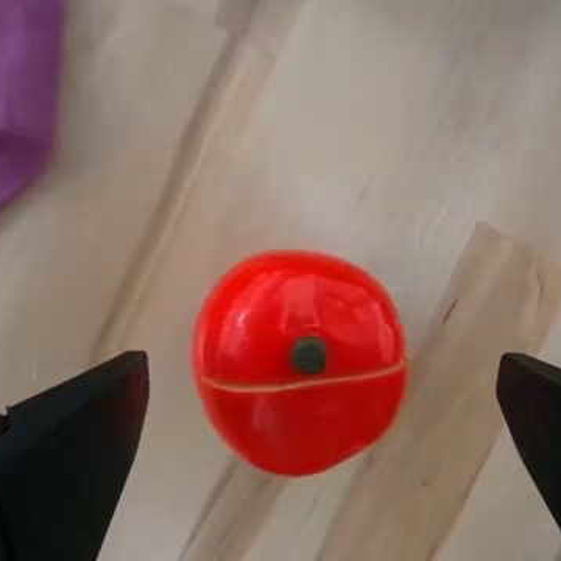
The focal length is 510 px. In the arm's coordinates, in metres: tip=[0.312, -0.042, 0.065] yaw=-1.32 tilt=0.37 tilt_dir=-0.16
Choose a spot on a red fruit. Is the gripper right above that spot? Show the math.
Red fruit: pixel (299, 382)
Going straight down, the gripper lands at: (324, 371)
Error right in the picture ~ -0.005 m
Error up in the picture ~ -0.003 m
Picture right, in the arm's axes = (cos(yaw), sin(yaw)) = (cos(-1.32), sin(-1.32)) = (0.248, -0.969)
Picture up, in the arm's axes = (-sin(yaw), cos(yaw)) = (0.969, 0.248)
Move = error right * picture right + error up * picture up = -0.005 * (0.248, -0.969) + (-0.003) * (0.969, 0.248) = (-0.004, 0.004) m
New position = tip + move = (0.312, -0.042) + (-0.004, 0.004) = (0.308, -0.038) m
Length of the move = sqrt((-0.004)**2 + 0.004**2) = 0.006 m
Lined up (within 0.02 m)? 0.006 < 0.02, so yes
